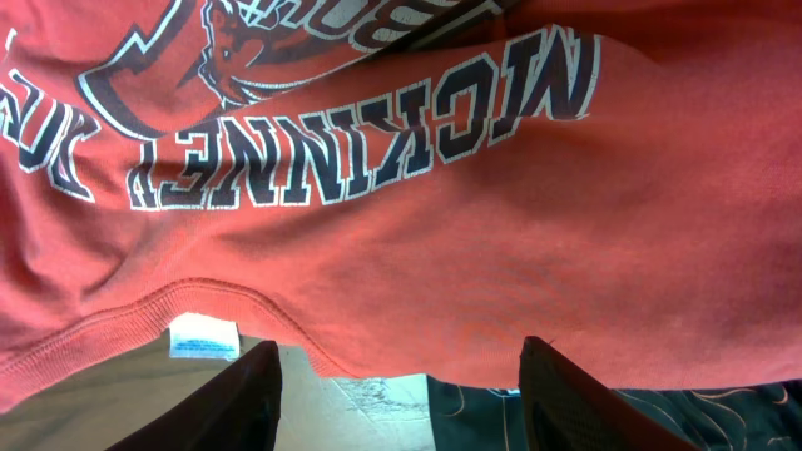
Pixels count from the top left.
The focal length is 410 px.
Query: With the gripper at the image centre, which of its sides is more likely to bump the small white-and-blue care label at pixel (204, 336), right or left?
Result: left
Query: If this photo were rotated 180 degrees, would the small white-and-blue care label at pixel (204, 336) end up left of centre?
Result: no
